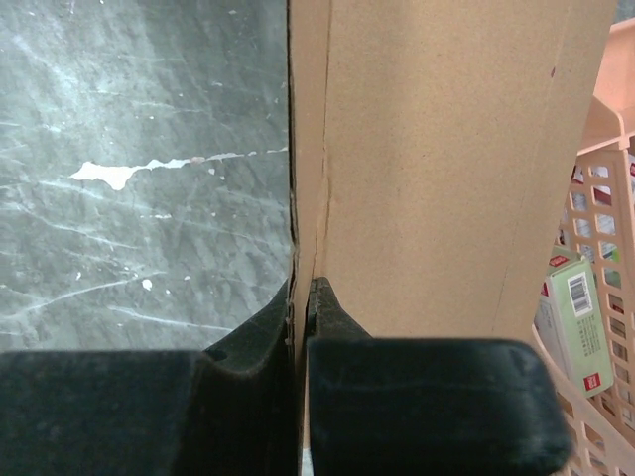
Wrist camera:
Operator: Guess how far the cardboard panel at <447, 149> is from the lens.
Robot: About 17.9 centimetres.
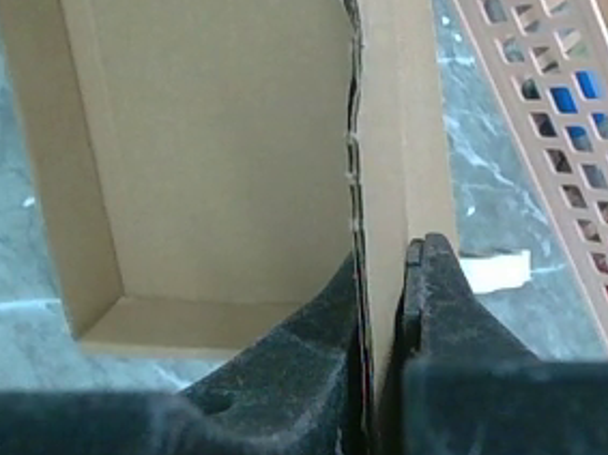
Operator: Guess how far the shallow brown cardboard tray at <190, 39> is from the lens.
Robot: About 27.2 centimetres.
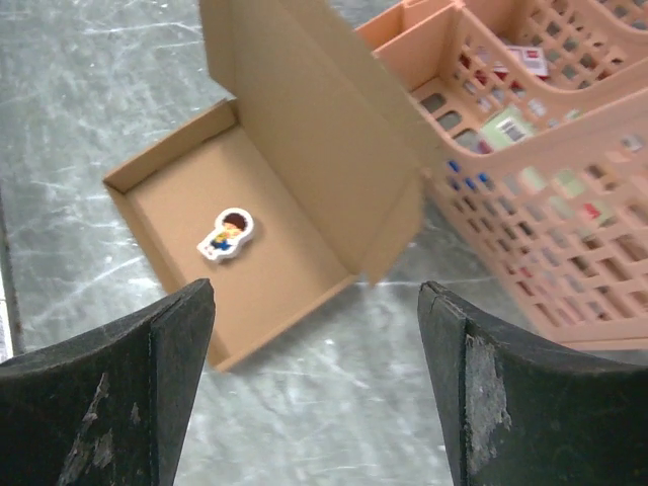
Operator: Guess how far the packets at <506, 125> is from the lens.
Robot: About 30.4 centimetres.
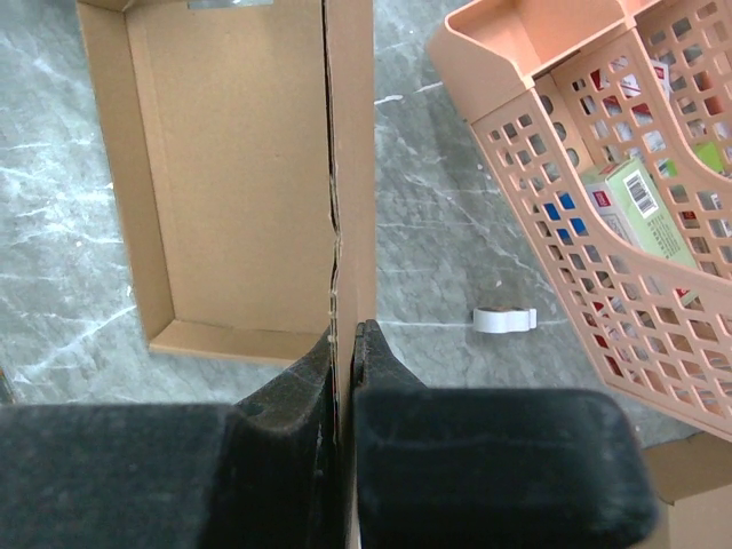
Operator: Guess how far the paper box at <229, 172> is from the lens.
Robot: About 25.3 centimetres.
